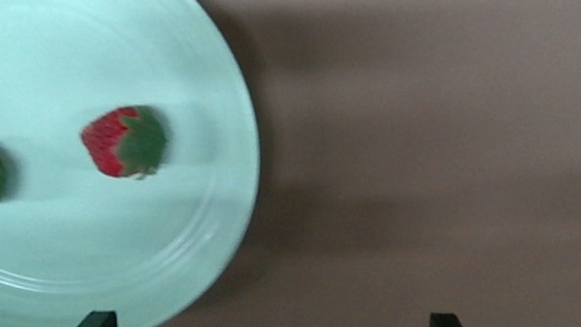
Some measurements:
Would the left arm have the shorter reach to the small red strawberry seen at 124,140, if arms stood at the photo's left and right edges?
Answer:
Yes.
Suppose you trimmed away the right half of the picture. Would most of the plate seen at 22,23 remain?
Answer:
Yes.
